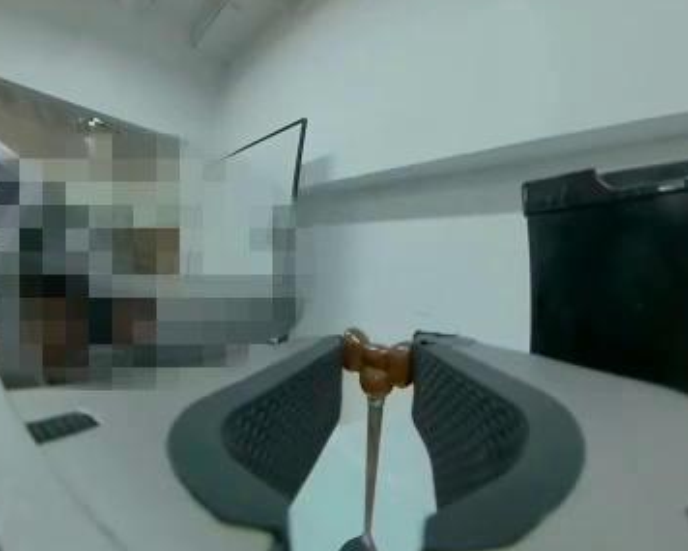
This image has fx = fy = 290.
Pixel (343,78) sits 44.0 inches from the camera.
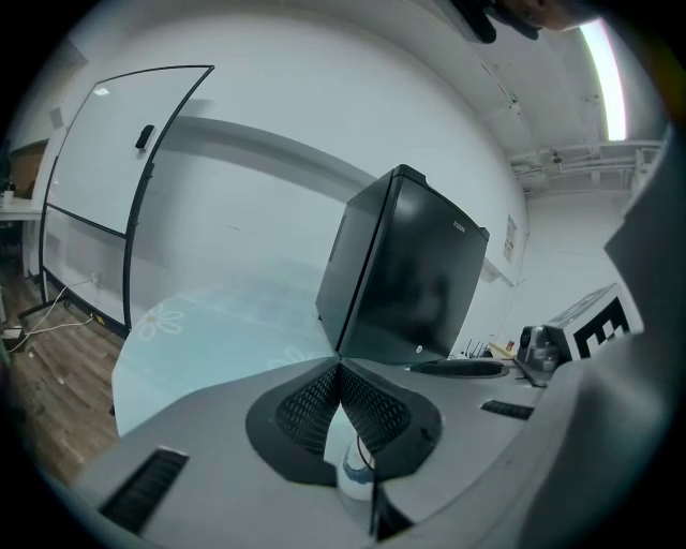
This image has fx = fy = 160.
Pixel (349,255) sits 17.4 inches from the camera.
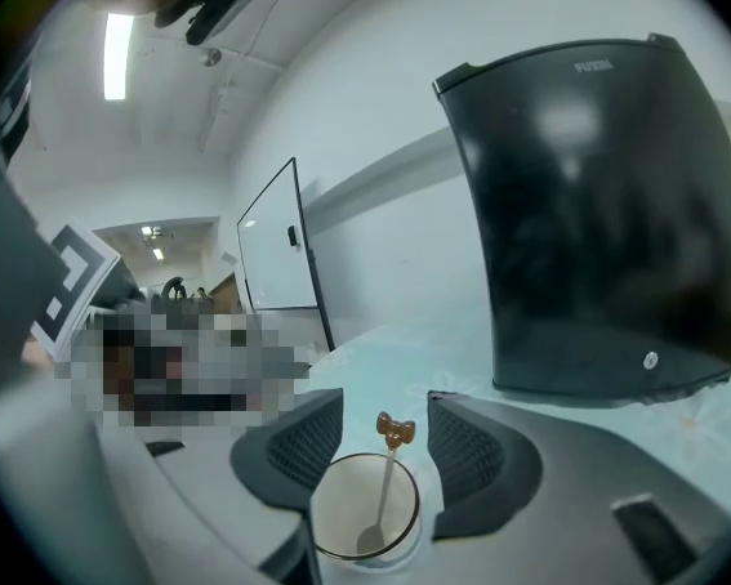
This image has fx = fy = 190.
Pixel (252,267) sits 63.7 inches from the camera.
